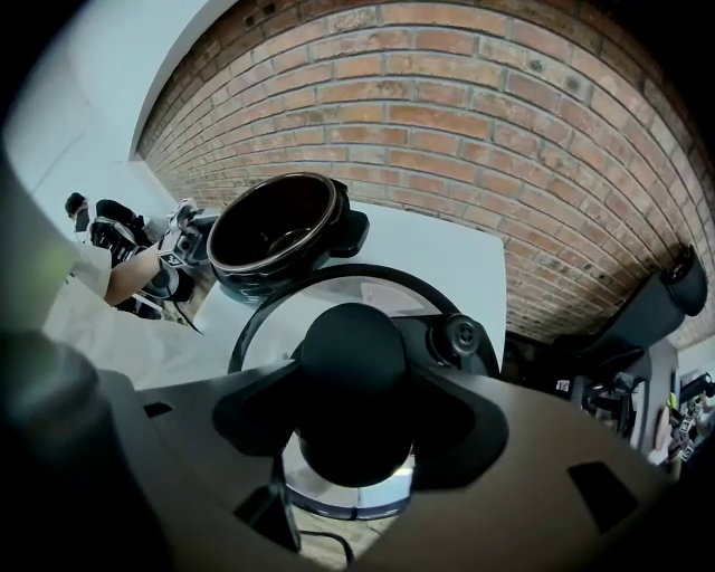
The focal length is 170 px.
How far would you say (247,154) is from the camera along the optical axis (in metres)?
0.54

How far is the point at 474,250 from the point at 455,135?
0.972 feet

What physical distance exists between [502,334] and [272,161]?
36.09 inches

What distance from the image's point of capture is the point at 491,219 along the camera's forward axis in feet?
1.34

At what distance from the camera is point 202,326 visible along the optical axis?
39.5 centimetres

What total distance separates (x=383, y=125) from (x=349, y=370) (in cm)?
49.5

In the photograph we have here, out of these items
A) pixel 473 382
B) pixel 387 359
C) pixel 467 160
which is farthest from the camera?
pixel 467 160

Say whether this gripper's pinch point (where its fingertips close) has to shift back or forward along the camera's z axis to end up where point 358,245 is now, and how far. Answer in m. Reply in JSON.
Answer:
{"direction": "forward", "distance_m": 0.101}

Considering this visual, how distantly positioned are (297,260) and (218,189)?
1213 millimetres

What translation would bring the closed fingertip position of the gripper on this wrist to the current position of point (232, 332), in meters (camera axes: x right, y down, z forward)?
(-0.324, 0.083, 0.274)

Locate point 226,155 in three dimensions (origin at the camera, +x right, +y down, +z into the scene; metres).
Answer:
(-0.628, -0.602, 0.573)

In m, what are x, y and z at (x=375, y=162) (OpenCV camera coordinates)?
(0.052, -0.336, 0.418)

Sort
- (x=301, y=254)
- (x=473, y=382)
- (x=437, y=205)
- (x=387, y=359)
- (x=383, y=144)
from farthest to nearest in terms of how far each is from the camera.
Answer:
(x=437, y=205) → (x=383, y=144) → (x=301, y=254) → (x=387, y=359) → (x=473, y=382)

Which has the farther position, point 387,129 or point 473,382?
point 387,129

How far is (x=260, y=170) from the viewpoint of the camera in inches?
23.57

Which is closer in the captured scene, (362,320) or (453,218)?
(362,320)

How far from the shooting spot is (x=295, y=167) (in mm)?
533

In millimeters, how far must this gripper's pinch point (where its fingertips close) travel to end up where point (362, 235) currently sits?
156

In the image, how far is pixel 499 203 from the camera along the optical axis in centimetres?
35.6

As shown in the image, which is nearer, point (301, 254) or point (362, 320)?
point (362, 320)

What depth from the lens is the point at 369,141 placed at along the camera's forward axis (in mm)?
372

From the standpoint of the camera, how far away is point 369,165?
1.430ft

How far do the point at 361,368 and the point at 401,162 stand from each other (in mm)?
487

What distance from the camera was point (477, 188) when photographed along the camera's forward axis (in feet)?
1.17

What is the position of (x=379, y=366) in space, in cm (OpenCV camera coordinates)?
(1.3, 5.0, 9.3)

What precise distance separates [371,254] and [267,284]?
29.8 centimetres

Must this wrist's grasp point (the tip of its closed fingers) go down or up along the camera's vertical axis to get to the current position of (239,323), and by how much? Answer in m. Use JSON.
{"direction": "down", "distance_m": 0.059}
